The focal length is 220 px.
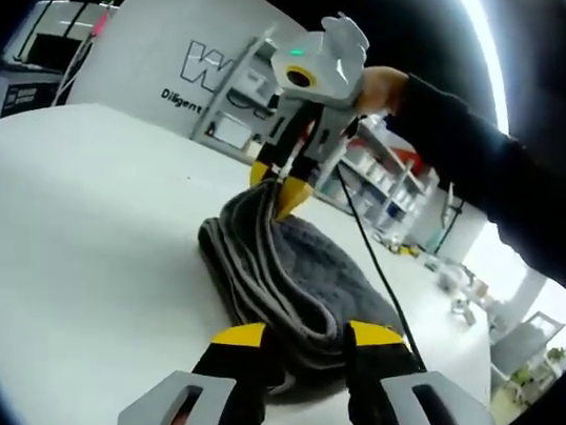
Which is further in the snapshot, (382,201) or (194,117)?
(382,201)

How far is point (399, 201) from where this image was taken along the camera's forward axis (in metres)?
3.75

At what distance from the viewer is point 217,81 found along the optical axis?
2.16 metres

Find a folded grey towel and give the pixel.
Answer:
(301,279)

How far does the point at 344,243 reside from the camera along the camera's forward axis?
61.5 cm

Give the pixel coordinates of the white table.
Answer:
(91, 237)

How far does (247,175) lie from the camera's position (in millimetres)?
819

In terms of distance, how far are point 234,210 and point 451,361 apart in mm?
403

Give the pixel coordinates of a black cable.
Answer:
(374, 259)

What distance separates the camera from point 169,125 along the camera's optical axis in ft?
7.08

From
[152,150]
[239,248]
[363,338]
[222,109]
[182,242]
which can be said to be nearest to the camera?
[363,338]

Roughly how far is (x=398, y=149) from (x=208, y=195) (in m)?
4.70

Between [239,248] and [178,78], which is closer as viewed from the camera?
[239,248]

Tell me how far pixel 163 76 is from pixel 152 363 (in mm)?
2666

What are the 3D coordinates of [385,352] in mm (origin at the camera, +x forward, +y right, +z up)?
(70, 41, -57)

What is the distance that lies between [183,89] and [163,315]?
2610 millimetres

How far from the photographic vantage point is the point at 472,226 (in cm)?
419.6

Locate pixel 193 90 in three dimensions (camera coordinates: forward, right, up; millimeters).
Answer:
(2092, -1031, 1361)

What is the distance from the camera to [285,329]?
120mm

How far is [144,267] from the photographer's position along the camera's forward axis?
0.15 m
